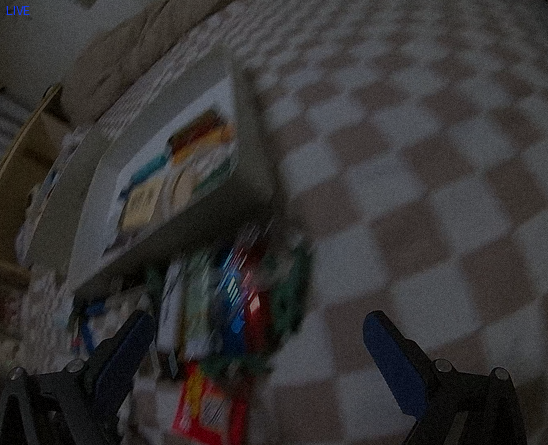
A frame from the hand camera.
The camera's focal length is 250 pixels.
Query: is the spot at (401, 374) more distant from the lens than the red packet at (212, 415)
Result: no
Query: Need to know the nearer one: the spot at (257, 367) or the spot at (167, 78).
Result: Closer: the spot at (257, 367)
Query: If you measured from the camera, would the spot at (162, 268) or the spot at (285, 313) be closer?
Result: the spot at (285, 313)
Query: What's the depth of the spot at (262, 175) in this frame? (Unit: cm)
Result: 16.6 centimeters.
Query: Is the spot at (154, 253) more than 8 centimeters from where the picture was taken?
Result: yes
